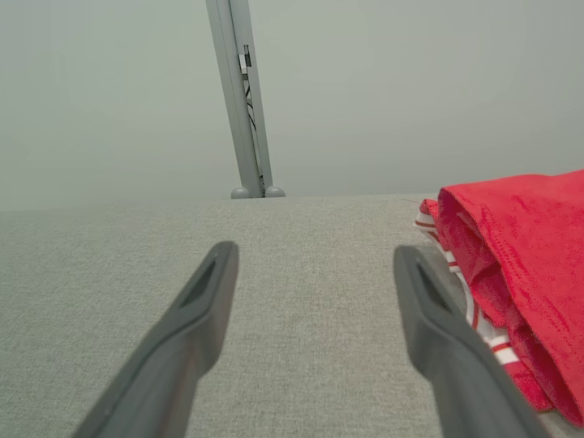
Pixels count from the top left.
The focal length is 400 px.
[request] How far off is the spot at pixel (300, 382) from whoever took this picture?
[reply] Looks like 235 millimeters.
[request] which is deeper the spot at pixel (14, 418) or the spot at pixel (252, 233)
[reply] The spot at pixel (252, 233) lies farther out.
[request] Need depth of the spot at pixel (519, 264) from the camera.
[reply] I'd say 221 millimeters.
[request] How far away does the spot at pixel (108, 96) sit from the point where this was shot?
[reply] Somewhere near 755 millimeters.
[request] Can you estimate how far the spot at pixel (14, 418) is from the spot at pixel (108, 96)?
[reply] It's about 644 millimeters.
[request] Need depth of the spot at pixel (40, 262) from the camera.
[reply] Maybe 392 millimeters.
